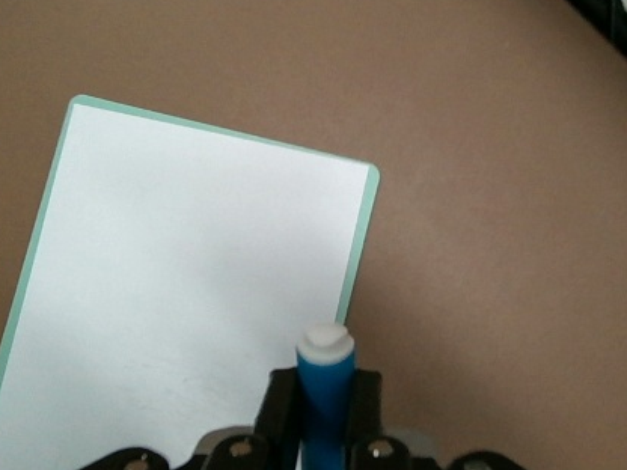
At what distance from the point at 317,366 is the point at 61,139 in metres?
0.338

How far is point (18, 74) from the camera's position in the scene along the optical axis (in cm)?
42.5

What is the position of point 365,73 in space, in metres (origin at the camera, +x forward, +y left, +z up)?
(0.398, -0.036, 0.113)

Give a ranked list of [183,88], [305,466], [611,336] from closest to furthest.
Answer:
[305,466]
[611,336]
[183,88]

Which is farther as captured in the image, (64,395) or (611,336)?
(64,395)

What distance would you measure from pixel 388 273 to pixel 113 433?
8.33 inches

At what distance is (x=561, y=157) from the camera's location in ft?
1.255

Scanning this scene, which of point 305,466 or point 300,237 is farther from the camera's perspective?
point 300,237

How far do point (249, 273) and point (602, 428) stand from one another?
256 millimetres

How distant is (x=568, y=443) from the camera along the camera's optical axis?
37.8 cm

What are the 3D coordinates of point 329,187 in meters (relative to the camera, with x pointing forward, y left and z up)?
(0.398, -0.011, 0.033)

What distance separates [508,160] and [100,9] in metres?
0.307

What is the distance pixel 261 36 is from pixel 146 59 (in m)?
0.082

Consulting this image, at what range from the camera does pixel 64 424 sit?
1.357ft

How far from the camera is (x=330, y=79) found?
1.315ft

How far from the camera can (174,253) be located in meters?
0.408

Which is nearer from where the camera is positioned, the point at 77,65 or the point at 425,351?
the point at 425,351

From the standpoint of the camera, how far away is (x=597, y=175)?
1.246 feet

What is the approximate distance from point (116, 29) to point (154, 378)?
0.245 m

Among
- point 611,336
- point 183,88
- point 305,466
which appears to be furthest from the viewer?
point 183,88

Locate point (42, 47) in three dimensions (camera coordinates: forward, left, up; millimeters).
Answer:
(423, 192, 134)

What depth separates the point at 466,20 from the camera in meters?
0.391

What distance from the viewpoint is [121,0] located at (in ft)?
1.371
